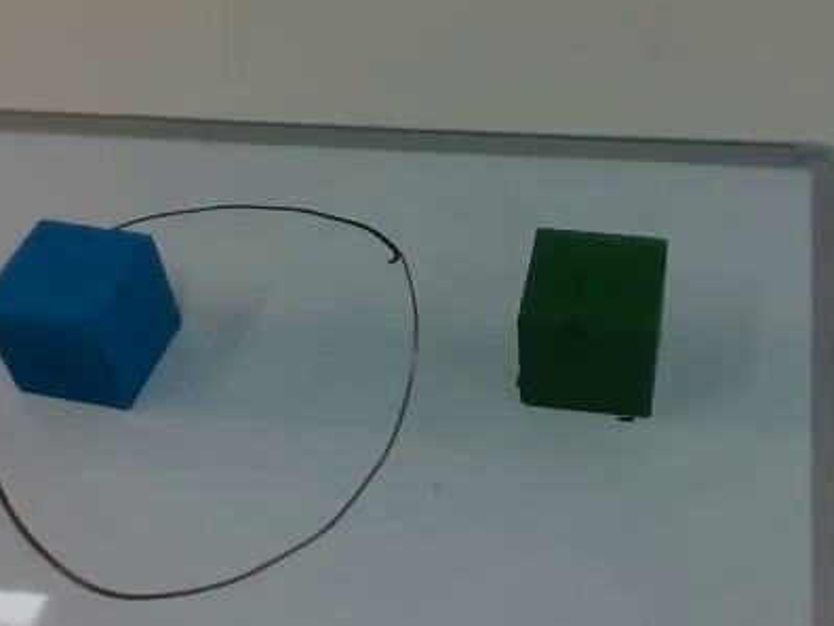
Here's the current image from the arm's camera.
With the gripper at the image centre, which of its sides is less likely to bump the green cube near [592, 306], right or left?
left

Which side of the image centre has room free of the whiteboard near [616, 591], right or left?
left

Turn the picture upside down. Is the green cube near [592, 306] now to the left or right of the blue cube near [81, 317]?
left

